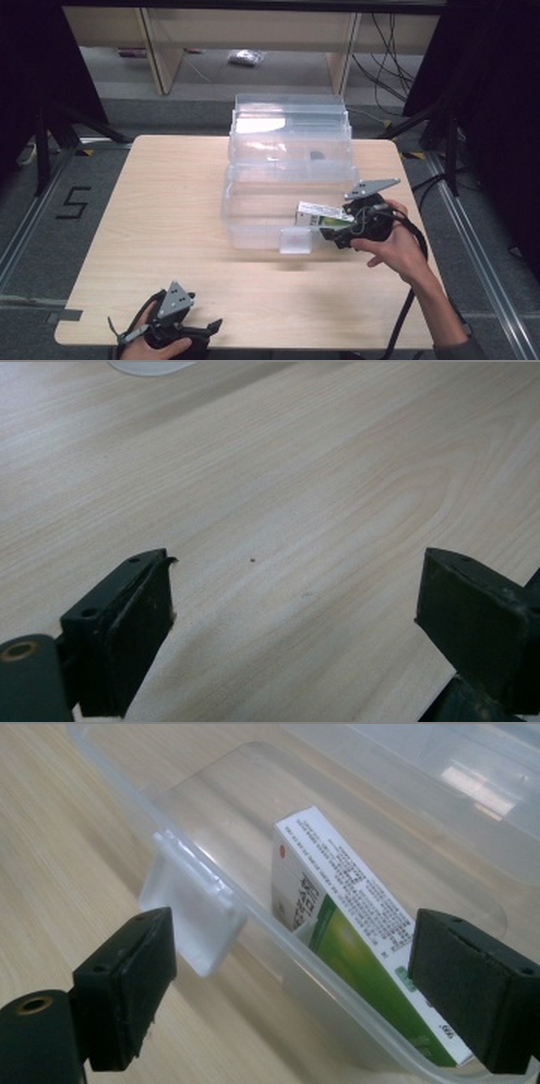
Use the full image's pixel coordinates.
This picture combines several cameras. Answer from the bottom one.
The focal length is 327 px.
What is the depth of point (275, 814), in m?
0.309
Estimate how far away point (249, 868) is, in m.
0.281
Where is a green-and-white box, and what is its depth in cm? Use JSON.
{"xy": [350, 941], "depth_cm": 15.9}
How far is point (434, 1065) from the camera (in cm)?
13.6
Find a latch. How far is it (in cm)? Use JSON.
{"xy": [195, 910], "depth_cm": 18.1}
